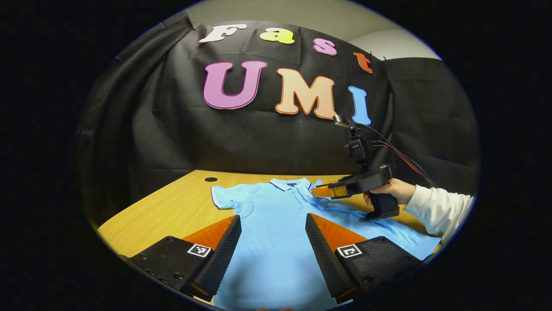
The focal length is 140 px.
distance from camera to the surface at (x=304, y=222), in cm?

26.2

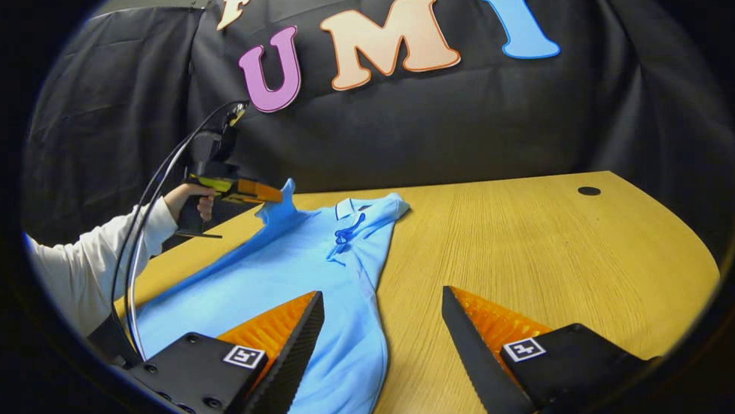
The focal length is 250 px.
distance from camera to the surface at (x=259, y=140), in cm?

78.0

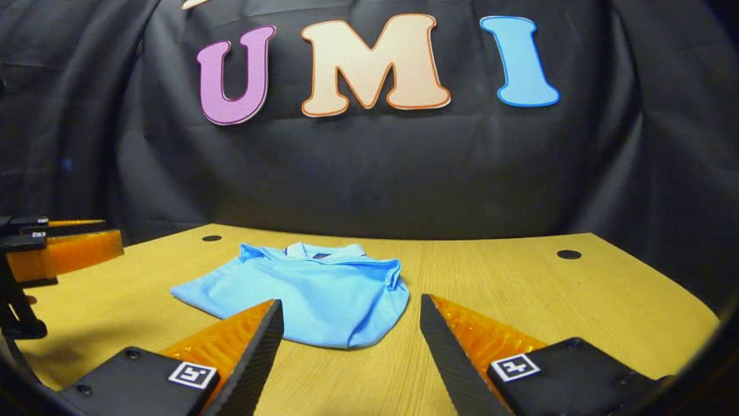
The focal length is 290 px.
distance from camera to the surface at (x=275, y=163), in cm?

68.4

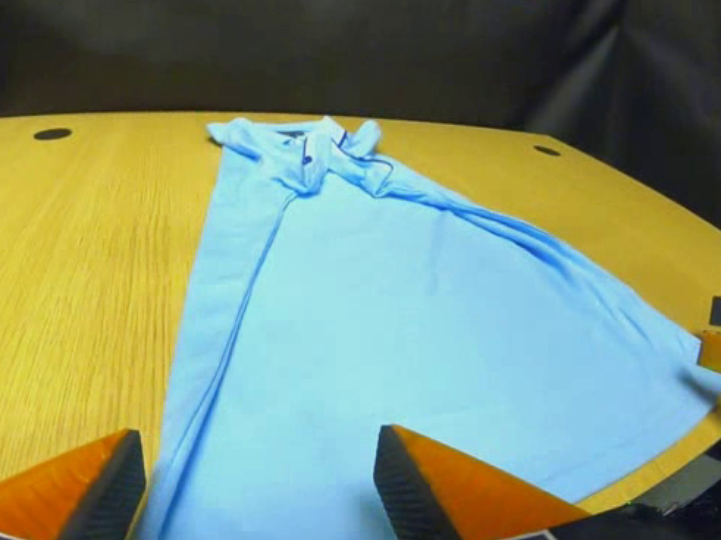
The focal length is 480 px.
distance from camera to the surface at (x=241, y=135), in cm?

51.4

